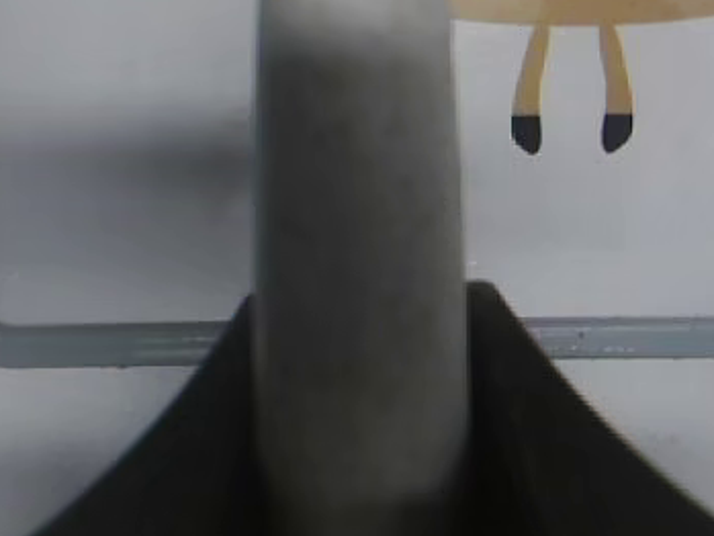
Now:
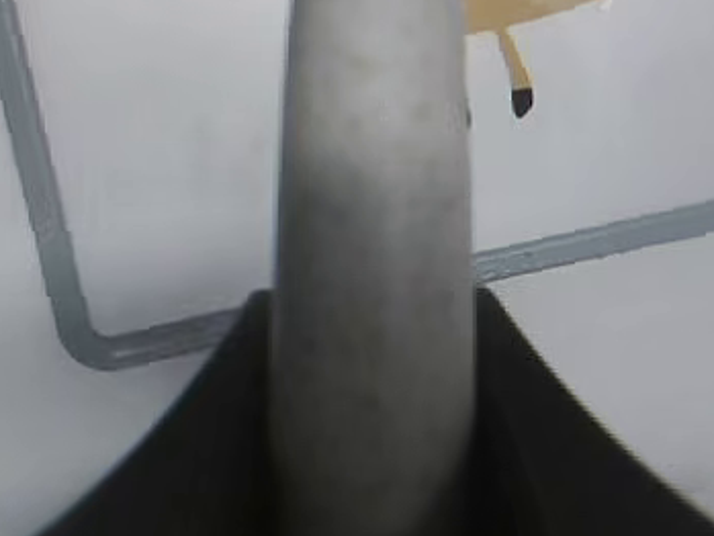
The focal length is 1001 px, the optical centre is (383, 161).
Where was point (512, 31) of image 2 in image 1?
[622, 32]
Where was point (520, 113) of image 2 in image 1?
[611, 147]
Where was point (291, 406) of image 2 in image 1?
on the gripper
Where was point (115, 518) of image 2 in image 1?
on the gripper
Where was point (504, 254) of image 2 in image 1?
[554, 327]
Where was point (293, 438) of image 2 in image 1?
on the gripper
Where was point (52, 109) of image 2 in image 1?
out of view
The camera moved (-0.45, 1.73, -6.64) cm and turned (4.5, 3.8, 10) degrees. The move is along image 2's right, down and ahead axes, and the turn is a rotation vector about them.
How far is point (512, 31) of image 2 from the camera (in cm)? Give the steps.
Same point in image 1: (622, 32)
Lens distortion: small
With the camera's turn undone = (622, 32) rotated by (-4.5, -3.8, -10) degrees = (533, 79)
Parallax in y = 79 - 31 = 48 px
Pixels from centre = 79 - 161 = -82 px
Depth = (focal length * move down - pixels from centre * move ahead) / parallax = (1001 * 1.73 - (-82) * (-6.64)) / 48 = (1731.73 - 544.48) / 48 = 1187.25 / 48 = 24.7 cm
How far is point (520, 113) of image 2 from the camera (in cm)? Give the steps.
Same point in image 1: (611, 147)
Lens distortion: small
With the camera's turn undone = (611, 147) rotated by (-4.5, -3.8, -10) degrees = (544, 192)
Parallax in y = 192 - 113 = 79 px
Pixels from centre = 192 - 161 = 31 px
Depth = (focal length * move down - pixels from centre * move ahead) / parallax = (1001 * 1.73 - 31 * (-6.64)) / 79 = (1731.73 - (-205.84)) / 79 = 1937.57 / 79 = 24.5 cm
